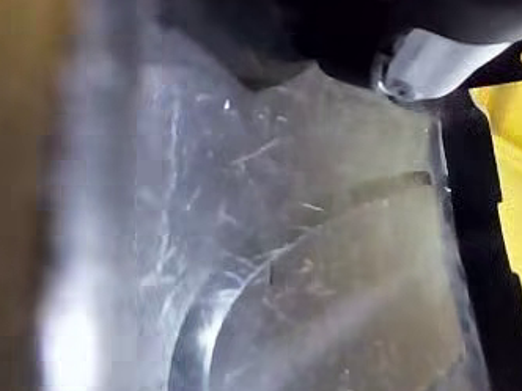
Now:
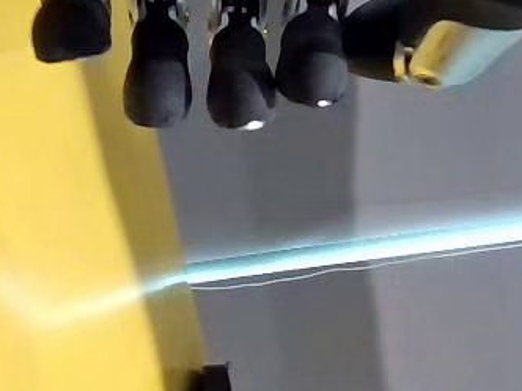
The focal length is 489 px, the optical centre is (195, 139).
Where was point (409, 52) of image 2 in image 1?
on the gripper
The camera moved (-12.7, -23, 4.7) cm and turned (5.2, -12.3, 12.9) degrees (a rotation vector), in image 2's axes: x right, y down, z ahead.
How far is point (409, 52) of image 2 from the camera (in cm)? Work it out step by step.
In image 1: it moves with the camera, so can't triangulate
Estimated depth ≈ 9.3 cm
